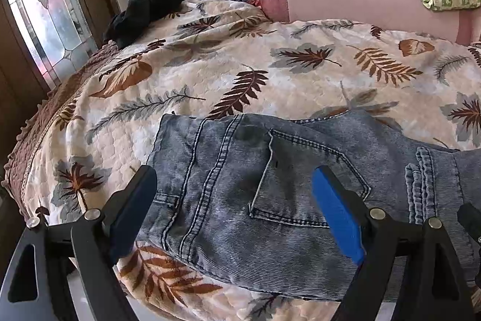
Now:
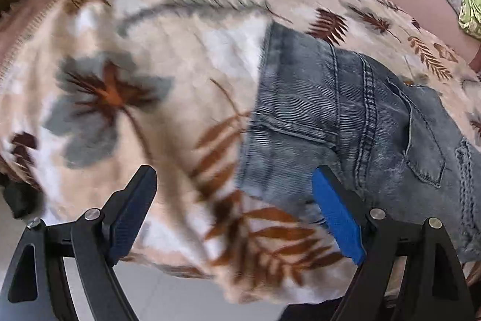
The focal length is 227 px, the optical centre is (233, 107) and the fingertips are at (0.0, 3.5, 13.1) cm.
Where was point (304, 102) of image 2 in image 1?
[162, 176]
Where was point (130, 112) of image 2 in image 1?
[82, 193]
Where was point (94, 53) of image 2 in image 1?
[69, 159]
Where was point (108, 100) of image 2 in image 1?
[74, 186]
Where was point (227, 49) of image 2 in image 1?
[145, 141]
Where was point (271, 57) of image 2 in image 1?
[156, 145]
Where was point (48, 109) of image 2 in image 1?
[52, 192]
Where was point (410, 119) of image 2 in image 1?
[264, 171]
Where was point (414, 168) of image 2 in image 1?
[268, 215]
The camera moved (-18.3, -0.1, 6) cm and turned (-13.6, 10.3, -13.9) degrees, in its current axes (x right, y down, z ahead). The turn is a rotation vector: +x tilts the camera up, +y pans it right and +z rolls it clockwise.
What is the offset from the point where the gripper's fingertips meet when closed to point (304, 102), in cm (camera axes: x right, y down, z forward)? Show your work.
In image 1: (162, 176)
Lens distortion: small
Without the rotation = (162, 176) rotated by (13.6, -10.3, 13.9) degrees = (109, 99)
Disparity in x = 109 - 304 = -195 px
Pixels from centre = 109 - 233 = -124 px
Depth = (focal length * move right - pixels from centre * move ahead) / disparity = (227 * (-18.3) - (-124) * 6) / (-195) = (-4154.1 - (-744)) / (-195) = -3410.1 / (-195) = 17.5 cm
Right of the camera ≈ 5.7 cm
Down from the camera ≈ -0.4 cm
From the fingertips = (right, down, depth) - fingertips = (5.7, -0.4, 17.5) - (0.0, 3.5, 13.1) = (5.7, -3.9, 4.4) cm
Would the fingertips close on that exact spot? no
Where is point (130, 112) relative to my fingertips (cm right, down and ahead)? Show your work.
In image 1: (82, 193)
Lens distortion: too large to triangulate
Depth by eye ≈ 15.0 cm
Right of the camera ≈ -7.3 cm
Down from the camera ≈ 0.4 cm
From the fingertips = (right, down, depth) - fingertips = (-7.3, 0.4, 15.0) - (0.0, 3.5, 13.1) = (-7.3, -3.1, 1.9) cm
Would the fingertips close on that exact spot? no
